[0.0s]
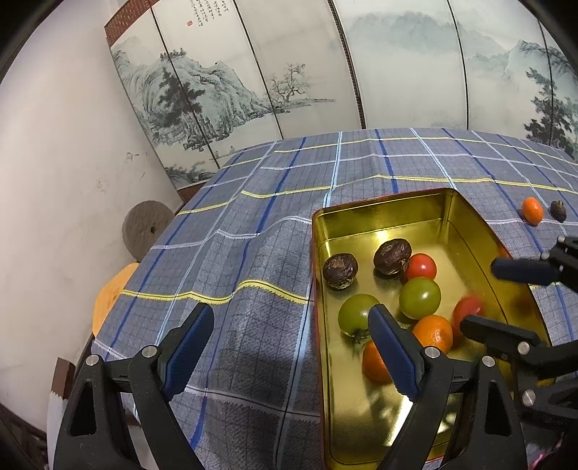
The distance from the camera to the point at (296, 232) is 26.9 cm.
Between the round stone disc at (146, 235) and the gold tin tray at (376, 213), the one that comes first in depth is the gold tin tray.
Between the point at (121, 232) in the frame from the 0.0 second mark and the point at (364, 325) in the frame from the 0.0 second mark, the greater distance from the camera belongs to the point at (121, 232) in the frame from the 0.0 second mark.
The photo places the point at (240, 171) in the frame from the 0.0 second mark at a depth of 53.9 cm.
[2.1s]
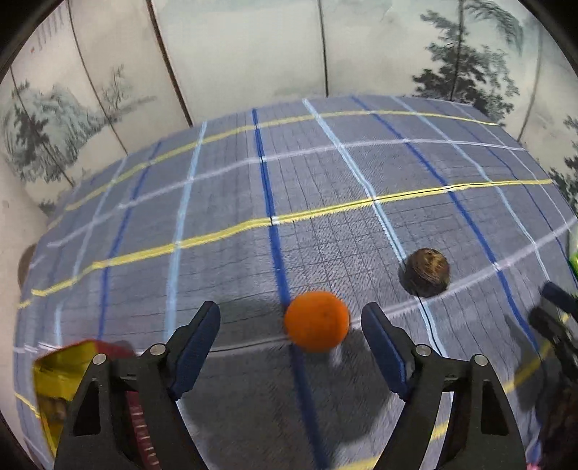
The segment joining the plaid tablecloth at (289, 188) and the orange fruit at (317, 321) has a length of 15.2 cm.
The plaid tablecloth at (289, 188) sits 23.3 cm from the camera.
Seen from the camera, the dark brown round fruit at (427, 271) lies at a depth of 13.7 cm.
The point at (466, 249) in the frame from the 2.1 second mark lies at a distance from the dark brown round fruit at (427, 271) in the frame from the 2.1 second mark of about 8.0 cm.
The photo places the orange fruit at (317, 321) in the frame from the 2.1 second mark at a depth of 12.4 cm.
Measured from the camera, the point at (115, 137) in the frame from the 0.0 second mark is 107.7 cm away.
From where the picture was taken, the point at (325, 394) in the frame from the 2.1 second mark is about 12.2 cm away.
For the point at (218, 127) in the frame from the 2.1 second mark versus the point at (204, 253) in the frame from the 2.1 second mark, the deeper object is the point at (218, 127) in the frame from the 2.1 second mark.
